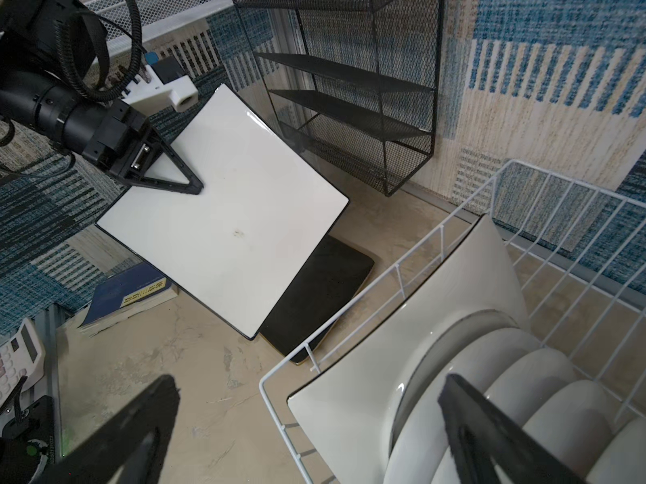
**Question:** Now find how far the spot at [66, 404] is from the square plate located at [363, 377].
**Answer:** Estimated: 538 millimetres.

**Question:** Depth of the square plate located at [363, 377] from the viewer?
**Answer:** Estimated at 182 millimetres.

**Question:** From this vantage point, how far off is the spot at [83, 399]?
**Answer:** Looks like 429 millimetres.

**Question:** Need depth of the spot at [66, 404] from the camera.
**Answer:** 429 millimetres from the camera.

